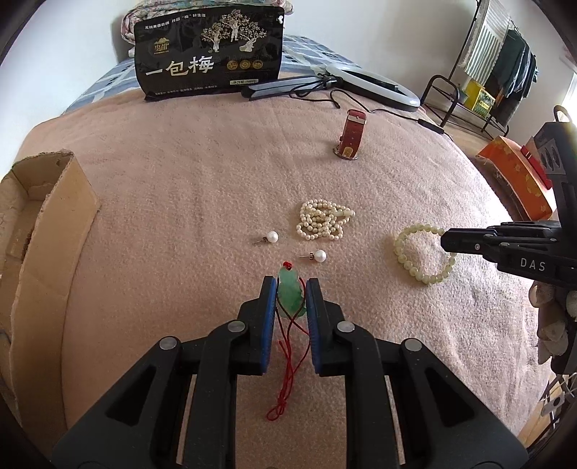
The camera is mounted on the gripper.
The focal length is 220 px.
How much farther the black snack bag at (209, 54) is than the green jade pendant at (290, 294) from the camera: 12.5cm.
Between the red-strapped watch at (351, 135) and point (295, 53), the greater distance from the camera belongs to point (295, 53).
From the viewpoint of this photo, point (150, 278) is 13.1cm away.
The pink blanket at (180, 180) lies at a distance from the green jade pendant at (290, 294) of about 14.5cm.
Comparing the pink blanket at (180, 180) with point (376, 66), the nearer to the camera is the pink blanket at (180, 180).
